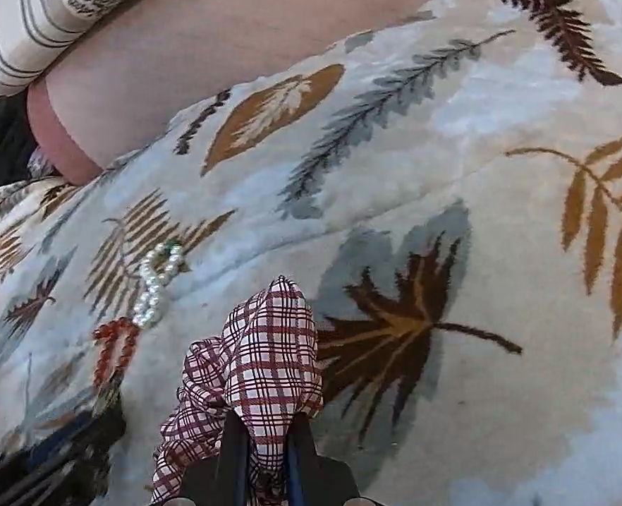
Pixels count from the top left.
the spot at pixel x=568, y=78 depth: 0.24 m.
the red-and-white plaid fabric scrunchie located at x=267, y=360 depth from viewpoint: 0.11 m.
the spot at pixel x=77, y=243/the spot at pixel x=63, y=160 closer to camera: The spot at pixel x=77, y=243.
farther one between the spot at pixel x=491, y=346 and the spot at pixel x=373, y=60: The spot at pixel x=373, y=60.
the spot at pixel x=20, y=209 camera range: 0.61 m.
